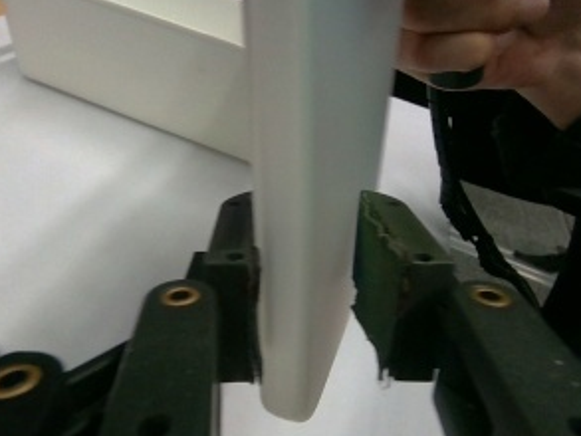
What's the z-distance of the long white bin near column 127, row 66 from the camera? 12.7 in
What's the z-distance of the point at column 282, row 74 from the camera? 2.9 in
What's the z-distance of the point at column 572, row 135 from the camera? 9.3 in
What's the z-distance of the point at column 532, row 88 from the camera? 8.4 in
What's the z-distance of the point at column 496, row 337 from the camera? 2.5 in
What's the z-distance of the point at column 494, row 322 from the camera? 2.6 in
